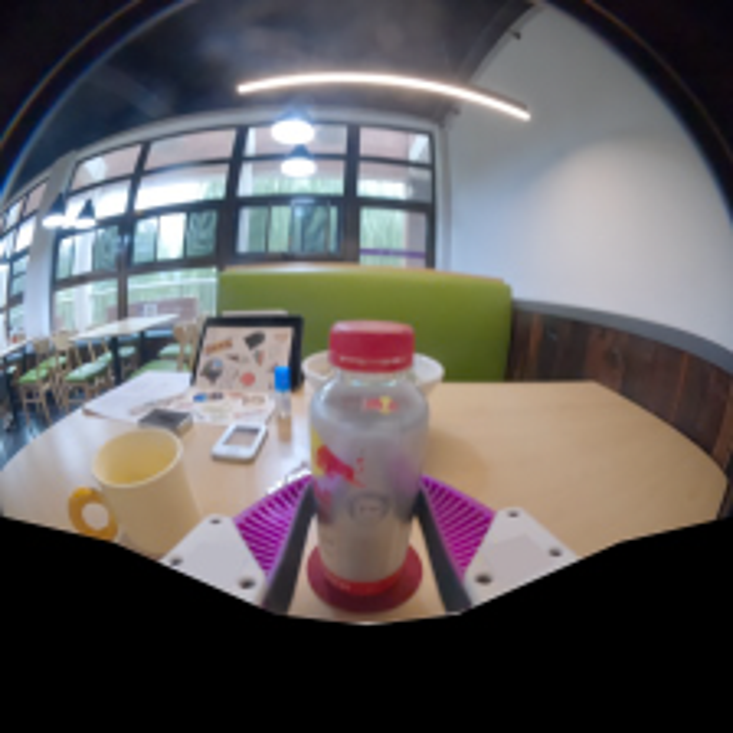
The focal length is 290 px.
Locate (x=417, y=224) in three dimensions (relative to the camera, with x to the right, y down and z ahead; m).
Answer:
(0.547, -1.575, 2.897)

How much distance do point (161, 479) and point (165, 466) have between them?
63mm

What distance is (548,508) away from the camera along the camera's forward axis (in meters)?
0.221

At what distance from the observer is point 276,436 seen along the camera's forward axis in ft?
1.219

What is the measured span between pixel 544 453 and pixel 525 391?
0.938ft

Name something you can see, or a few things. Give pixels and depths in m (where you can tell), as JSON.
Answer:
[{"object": "clear plastic bottle", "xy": [368, 459]}, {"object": "pale yellow mug", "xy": [132, 485]}, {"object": "tan table", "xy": [574, 443], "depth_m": 0.343}, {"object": "small blue bottle", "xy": [283, 400], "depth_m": 0.435}]

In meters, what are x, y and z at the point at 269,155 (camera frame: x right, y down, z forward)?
(-1.059, -2.256, 2.310)

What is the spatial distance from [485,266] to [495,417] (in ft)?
6.079

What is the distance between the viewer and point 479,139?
1.647 m

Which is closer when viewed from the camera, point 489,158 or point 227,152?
point 489,158

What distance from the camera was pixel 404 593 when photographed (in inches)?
5.58

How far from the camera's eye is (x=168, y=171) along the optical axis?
6.474ft

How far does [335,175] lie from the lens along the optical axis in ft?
8.405

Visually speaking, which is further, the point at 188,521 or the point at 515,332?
the point at 515,332

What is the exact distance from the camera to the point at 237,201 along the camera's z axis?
7.846ft

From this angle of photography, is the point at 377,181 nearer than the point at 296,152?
No

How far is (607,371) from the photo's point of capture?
0.615 m

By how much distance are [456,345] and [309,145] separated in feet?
9.237
